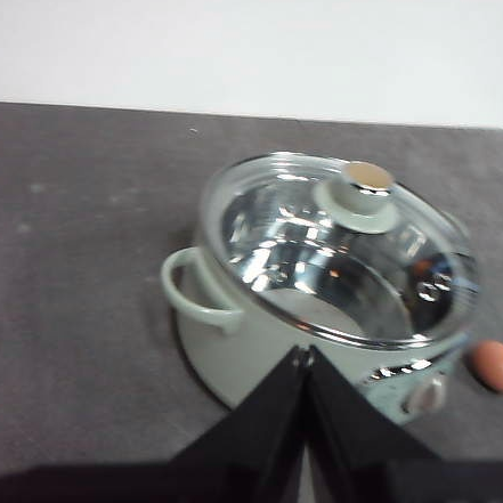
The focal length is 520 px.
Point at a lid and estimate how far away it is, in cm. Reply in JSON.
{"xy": [365, 280], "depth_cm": 52.1}
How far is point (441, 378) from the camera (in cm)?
38.4
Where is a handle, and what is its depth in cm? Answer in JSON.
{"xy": [228, 319], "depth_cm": 35.1}
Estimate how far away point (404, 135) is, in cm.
95.4
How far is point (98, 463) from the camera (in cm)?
37.3
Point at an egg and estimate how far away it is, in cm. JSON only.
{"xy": [496, 365], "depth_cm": 52.0}
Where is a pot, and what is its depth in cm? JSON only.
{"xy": [319, 252], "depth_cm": 51.8}
